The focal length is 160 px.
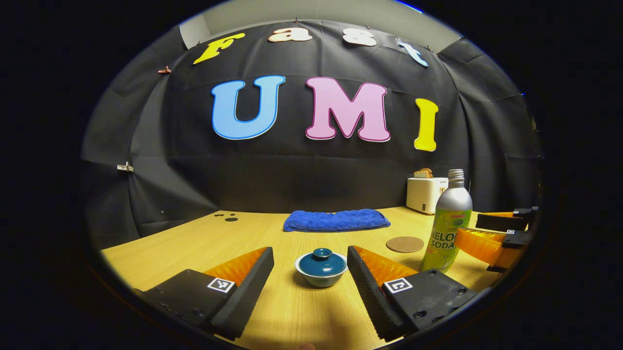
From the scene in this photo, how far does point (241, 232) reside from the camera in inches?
16.56

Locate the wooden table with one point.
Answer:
(184, 243)

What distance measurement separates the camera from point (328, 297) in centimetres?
15.3

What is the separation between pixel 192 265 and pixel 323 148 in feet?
1.92

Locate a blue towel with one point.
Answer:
(337, 219)

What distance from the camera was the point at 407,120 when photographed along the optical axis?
1.887 ft

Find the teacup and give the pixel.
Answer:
(321, 278)

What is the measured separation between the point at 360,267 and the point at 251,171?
57.6 centimetres

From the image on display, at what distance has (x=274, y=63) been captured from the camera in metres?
0.50

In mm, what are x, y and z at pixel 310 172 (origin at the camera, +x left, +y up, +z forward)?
(-1, 29, 608)

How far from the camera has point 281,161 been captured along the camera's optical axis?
592mm

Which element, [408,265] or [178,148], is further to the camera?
[178,148]

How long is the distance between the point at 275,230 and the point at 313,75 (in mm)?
706

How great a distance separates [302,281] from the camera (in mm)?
197

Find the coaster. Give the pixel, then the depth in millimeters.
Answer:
[405, 244], 281 millimeters

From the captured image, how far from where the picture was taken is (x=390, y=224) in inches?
17.06

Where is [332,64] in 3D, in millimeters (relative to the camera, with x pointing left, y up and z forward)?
(-99, 594, 524)

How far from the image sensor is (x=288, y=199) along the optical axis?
626 mm

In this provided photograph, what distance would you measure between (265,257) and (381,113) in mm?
697

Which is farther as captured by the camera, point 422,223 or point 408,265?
point 422,223

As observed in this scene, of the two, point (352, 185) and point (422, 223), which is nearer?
point (422, 223)
